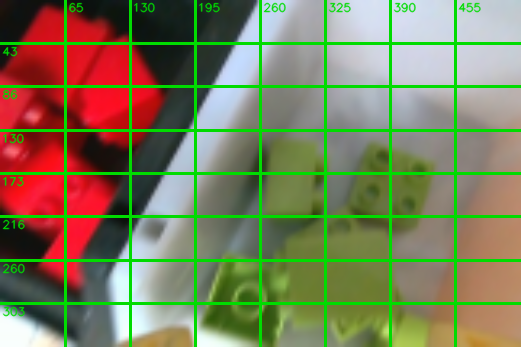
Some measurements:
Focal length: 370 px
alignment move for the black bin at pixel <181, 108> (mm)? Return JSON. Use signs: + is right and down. {"right_mm": -37, "down_mm": -51}
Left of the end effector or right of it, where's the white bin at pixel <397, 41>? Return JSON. {"value": "right"}
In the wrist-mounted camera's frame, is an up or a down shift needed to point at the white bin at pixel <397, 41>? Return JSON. {"value": "up"}
